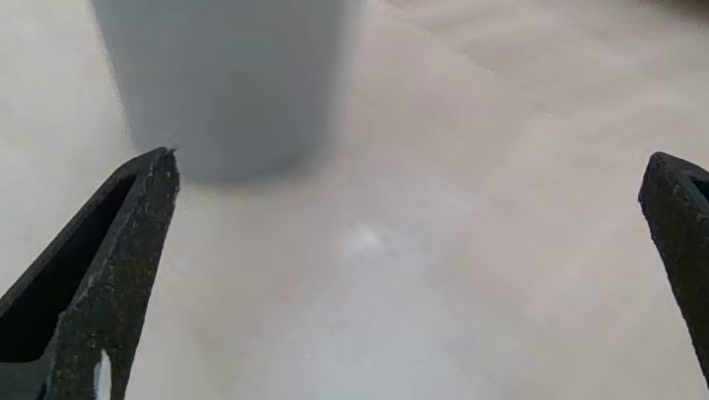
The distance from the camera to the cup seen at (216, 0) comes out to 129 mm.
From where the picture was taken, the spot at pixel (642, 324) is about 157 mm away.
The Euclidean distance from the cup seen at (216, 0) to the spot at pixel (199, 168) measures 53 mm.
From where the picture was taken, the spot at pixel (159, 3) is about 130 mm away.
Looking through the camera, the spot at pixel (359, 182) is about 182 mm away.
